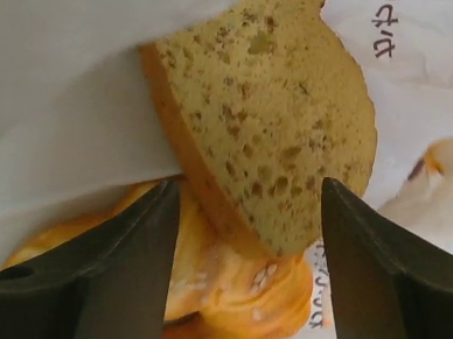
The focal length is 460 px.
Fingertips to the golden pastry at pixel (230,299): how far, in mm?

About 50 mm straight-line.

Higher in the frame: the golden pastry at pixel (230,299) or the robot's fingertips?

The robot's fingertips are higher in the frame.

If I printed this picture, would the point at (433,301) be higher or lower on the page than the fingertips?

In the picture, the point at (433,301) appears lower than the fingertips.

